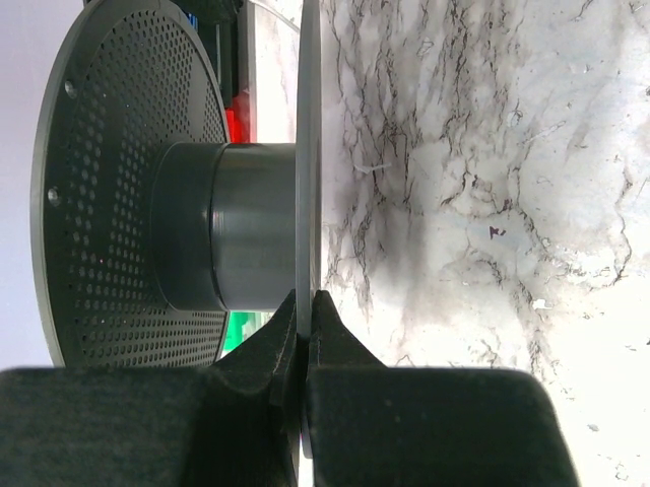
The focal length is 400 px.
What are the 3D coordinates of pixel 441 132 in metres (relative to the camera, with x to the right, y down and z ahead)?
(0.068, -0.069, 0.237)

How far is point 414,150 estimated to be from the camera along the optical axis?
0.25 metres

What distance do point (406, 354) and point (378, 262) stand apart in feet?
0.24

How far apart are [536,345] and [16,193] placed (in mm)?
599

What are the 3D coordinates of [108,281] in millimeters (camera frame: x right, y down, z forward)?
(-68, 10, 122)

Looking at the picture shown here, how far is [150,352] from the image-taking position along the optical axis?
154 millimetres

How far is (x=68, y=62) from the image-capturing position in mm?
104

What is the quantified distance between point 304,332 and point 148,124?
9.9 centimetres

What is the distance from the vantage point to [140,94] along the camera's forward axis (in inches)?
5.44

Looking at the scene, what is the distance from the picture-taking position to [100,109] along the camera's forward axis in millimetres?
117

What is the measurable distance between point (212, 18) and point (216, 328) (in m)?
0.25

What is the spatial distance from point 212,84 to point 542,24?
170mm

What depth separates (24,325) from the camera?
1.833 feet

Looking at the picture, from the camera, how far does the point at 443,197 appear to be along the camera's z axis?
24.6cm

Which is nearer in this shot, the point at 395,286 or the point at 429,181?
the point at 429,181

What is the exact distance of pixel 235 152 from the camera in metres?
0.17

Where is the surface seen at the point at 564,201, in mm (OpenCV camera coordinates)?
(119, -24, 199)

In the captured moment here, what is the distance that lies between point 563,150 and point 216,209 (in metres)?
0.17

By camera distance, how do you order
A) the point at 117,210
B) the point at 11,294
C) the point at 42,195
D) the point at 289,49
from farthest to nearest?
the point at 11,294 > the point at 289,49 > the point at 117,210 > the point at 42,195

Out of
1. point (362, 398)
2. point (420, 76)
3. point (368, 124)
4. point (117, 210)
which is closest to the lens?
point (362, 398)

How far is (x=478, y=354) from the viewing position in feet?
0.83

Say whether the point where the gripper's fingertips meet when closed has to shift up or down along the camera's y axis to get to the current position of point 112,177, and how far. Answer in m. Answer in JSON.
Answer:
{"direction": "up", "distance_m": 0.041}

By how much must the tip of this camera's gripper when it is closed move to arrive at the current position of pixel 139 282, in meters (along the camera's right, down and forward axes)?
(-0.061, -0.007, -0.007)

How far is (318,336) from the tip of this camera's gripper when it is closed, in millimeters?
52

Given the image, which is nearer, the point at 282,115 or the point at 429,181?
the point at 429,181

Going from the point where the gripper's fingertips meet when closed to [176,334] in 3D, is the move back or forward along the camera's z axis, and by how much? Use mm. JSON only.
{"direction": "forward", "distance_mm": 27}

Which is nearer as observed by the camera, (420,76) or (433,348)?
(420,76)
